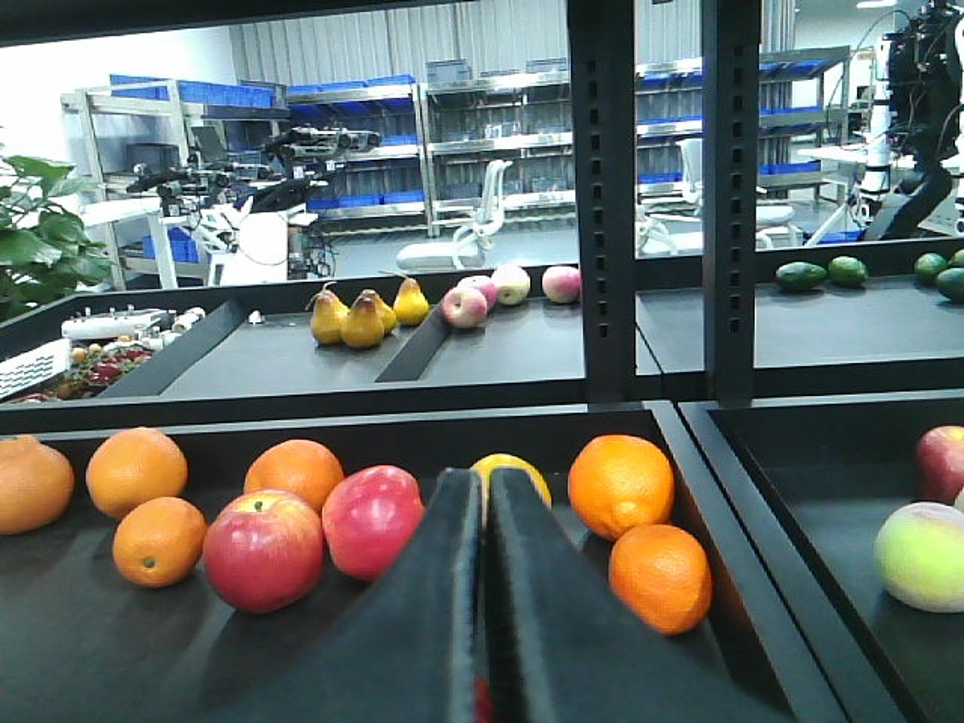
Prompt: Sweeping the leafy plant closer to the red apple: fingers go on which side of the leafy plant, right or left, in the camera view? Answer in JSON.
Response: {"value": "left"}

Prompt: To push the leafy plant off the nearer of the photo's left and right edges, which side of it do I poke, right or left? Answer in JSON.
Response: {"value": "right"}

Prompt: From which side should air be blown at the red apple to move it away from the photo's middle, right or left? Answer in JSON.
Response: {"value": "right"}

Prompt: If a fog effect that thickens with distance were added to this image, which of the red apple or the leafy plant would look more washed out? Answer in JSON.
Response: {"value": "the leafy plant"}

